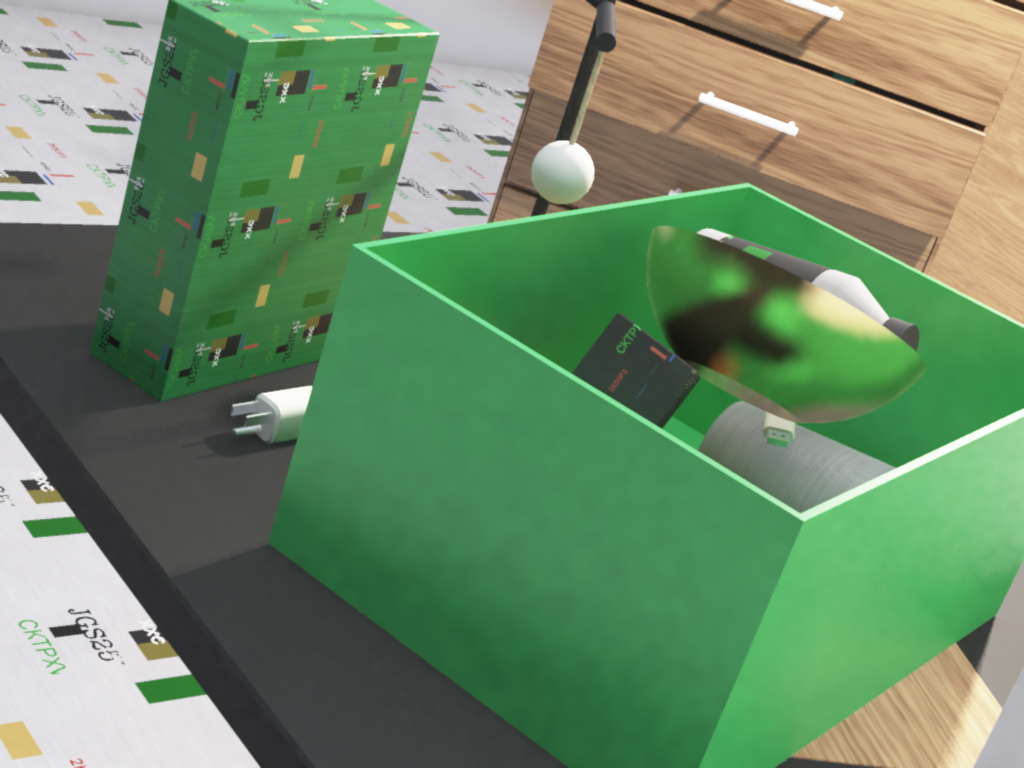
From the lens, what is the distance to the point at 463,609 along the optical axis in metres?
0.846

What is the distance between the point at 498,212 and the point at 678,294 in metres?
1.631

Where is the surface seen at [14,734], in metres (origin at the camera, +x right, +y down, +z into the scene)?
(-0.467, 0.329, 1.683)

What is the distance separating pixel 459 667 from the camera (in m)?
0.854

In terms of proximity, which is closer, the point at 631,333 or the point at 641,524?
the point at 641,524

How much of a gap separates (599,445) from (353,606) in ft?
0.587

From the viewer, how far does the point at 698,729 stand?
0.776m

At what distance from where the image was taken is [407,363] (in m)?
0.842

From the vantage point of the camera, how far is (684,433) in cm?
118.9

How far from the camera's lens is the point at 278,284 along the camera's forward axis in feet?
3.464

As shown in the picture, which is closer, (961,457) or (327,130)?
(961,457)

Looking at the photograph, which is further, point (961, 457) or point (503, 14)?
point (503, 14)

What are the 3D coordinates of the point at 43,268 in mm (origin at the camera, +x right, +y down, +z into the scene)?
(-296, -73, 1131)

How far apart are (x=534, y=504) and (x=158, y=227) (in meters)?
0.311

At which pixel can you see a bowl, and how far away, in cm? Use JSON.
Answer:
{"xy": [772, 332], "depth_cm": 92.1}

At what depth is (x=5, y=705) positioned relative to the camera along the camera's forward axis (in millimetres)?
1716

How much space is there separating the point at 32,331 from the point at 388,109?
24.6 cm

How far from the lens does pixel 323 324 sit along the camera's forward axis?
43.87 inches

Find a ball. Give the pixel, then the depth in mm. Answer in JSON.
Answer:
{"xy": [562, 172], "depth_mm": 1119}
